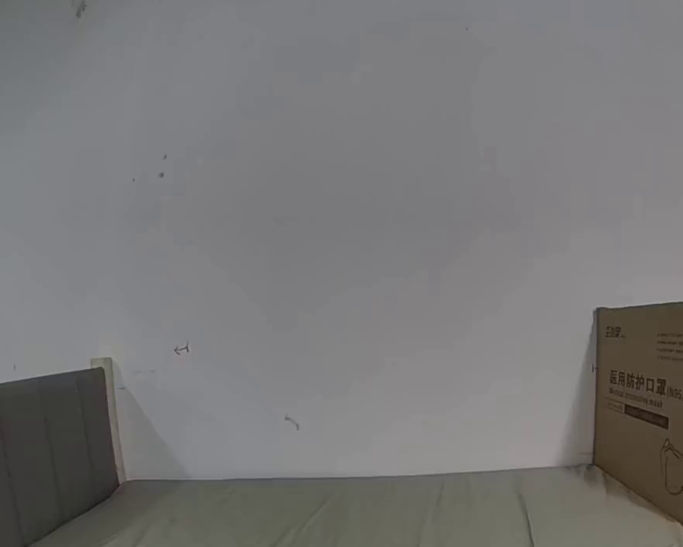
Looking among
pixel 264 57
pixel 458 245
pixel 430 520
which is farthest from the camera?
pixel 264 57

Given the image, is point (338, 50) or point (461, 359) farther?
point (338, 50)

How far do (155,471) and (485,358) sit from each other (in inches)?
42.74

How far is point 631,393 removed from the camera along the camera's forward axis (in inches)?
37.26

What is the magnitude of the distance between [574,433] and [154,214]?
4.872 ft

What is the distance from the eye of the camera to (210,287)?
131.1 cm

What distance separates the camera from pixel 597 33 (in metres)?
1.306

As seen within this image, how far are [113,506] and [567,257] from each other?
1.478 meters

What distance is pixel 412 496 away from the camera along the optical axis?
0.982 m

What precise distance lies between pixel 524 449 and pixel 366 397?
1.649 ft

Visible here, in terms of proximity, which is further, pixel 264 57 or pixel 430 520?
pixel 264 57

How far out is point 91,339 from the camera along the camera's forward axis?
1.337m

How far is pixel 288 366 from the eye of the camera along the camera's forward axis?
1.255 metres

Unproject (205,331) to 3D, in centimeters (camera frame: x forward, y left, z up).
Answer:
(129.5, 40.9, -15.4)

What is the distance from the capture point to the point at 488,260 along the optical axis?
4.069 ft

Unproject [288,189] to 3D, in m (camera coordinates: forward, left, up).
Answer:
(1.326, 0.161, 0.250)

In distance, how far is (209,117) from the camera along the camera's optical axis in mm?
1392

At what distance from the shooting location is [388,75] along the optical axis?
4.431ft

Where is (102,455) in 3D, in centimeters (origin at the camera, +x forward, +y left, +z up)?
(113.3, 73.6, -47.3)

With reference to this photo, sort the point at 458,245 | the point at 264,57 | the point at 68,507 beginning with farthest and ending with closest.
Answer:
the point at 264,57 → the point at 458,245 → the point at 68,507

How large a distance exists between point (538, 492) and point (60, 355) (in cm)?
155.9

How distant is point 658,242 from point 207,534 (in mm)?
1521

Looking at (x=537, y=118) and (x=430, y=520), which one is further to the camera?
(x=537, y=118)
